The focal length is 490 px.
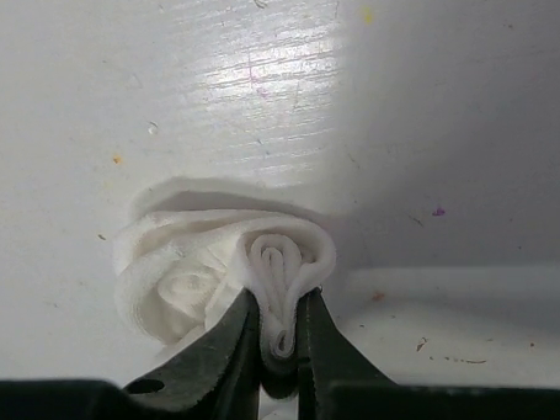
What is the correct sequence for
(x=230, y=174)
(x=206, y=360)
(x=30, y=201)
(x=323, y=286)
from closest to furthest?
(x=206, y=360) → (x=230, y=174) → (x=323, y=286) → (x=30, y=201)

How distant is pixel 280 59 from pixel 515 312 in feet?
0.327

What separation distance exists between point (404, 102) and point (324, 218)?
0.142ft

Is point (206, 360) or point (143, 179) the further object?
point (143, 179)

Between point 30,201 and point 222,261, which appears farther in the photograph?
point 30,201

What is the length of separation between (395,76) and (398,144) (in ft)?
0.057

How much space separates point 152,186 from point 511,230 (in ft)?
0.347

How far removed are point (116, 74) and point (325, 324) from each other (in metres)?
0.084

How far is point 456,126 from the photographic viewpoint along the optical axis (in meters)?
0.108

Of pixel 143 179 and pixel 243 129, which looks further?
pixel 143 179

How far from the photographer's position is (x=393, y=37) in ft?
0.329

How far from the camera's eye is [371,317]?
0.163 m

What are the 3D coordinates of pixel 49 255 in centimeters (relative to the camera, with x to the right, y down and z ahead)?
(-9.6, 1.9, 20.4)

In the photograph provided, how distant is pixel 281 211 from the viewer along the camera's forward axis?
14.3cm

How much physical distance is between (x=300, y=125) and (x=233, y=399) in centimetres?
6.8

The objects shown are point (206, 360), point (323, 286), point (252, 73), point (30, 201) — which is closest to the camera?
point (206, 360)

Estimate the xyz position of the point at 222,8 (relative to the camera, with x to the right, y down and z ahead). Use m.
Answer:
(-0.013, -0.044, 0.108)

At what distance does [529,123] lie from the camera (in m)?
0.102

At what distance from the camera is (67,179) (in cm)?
16.6

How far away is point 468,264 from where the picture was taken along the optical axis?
5.27 inches

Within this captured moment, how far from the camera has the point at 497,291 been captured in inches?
5.38

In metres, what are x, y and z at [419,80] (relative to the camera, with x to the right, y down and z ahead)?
(0.030, -0.028, 0.104)

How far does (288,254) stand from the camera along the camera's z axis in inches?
5.80
